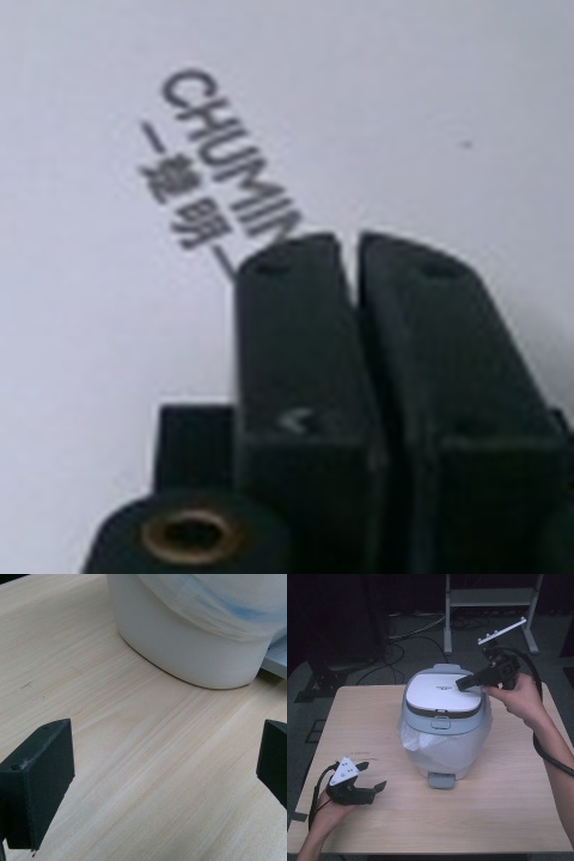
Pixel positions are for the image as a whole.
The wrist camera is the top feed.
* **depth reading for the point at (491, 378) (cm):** 8
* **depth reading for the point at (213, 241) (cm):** 14
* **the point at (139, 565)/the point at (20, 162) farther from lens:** point at (20, 162)
